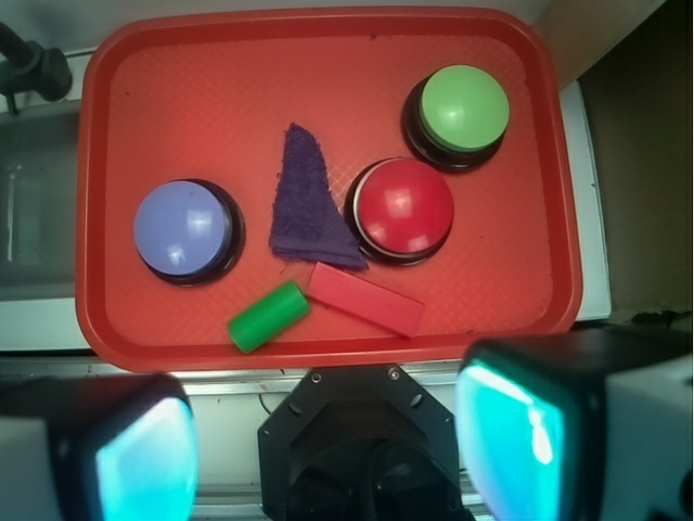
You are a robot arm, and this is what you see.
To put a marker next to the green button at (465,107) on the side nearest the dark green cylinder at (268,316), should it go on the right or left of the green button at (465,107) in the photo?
left
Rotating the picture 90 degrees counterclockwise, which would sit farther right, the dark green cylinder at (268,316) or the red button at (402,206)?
the dark green cylinder
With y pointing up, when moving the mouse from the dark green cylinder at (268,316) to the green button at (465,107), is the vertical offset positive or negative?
positive
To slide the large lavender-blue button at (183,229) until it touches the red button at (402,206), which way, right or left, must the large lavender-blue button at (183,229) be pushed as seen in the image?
right
